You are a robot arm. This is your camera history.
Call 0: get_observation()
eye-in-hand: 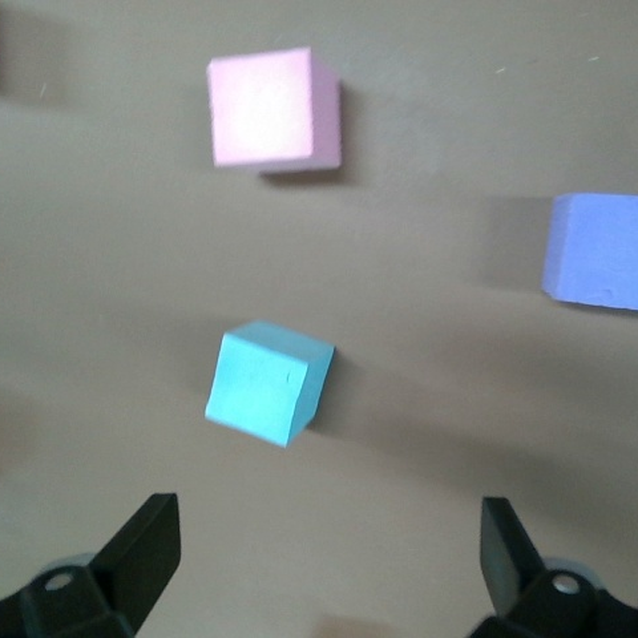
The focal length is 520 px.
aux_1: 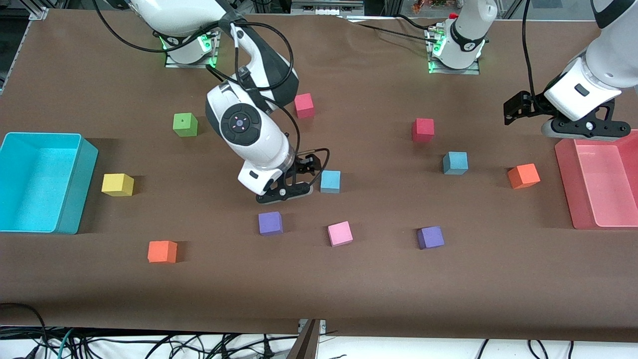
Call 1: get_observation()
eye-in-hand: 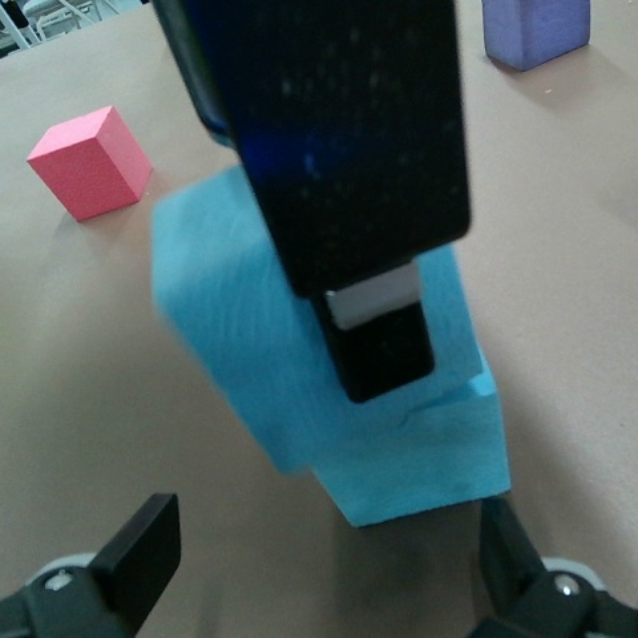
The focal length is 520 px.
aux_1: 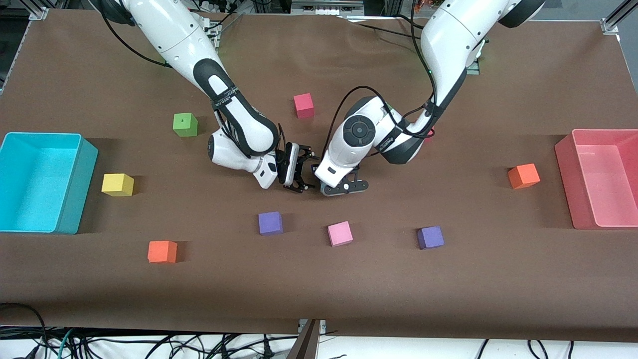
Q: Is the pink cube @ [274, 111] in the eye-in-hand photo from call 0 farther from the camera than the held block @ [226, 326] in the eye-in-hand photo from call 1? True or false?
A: true
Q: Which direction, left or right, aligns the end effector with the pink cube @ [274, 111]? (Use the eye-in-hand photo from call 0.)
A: left
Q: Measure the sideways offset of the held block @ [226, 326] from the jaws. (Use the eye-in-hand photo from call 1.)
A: left: 1.8 cm
